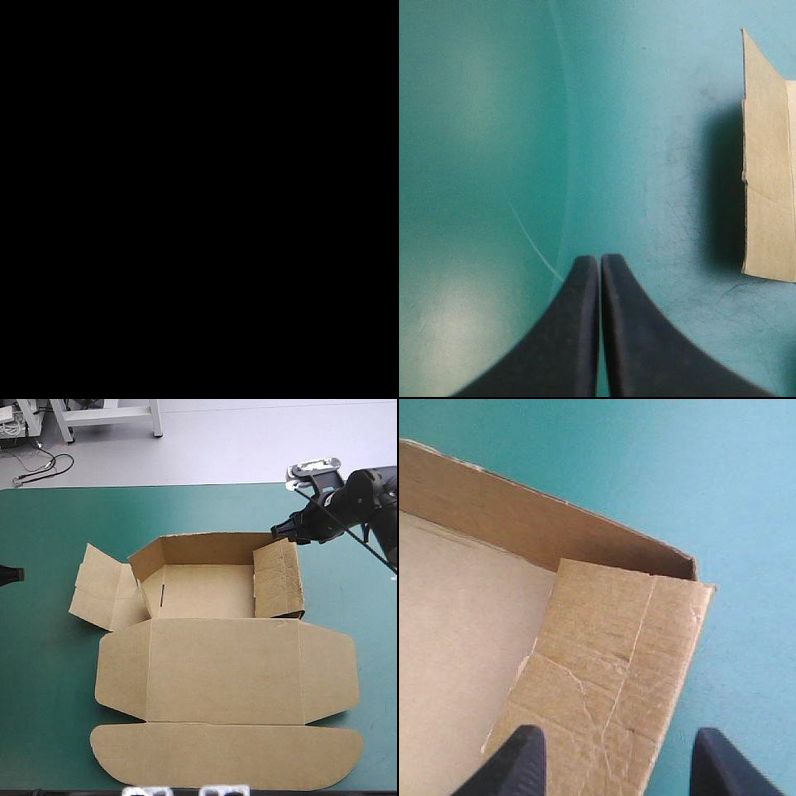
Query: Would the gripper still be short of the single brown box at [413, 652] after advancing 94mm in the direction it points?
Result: yep
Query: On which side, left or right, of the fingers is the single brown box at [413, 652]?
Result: left
